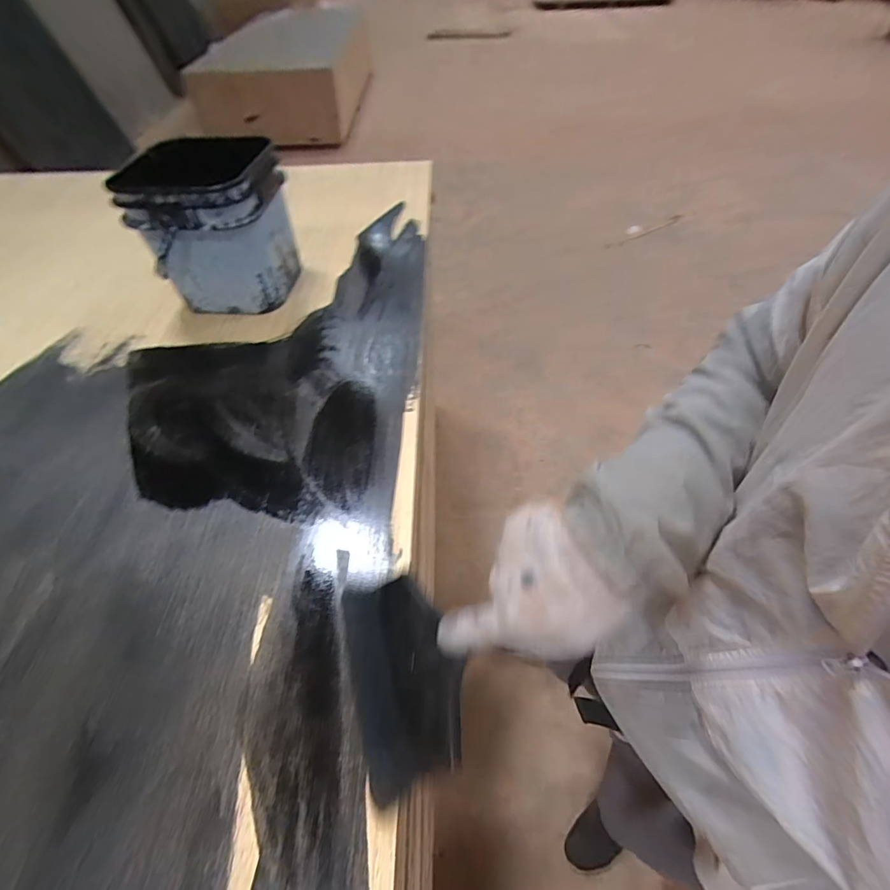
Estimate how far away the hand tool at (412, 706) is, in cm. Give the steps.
Opposite edges: (348, 584), (387, 808)
Physical size across the line of sight ~ 19.8 cm
Apparent size = sqrt((387 - 348)**2 + (808 - 584)**2) = 227 px
Focal length ~ 440 px
Distance from the camera = focal length * physical size / apparent size = 440 * 19.8 / 227 = 38.4 cm
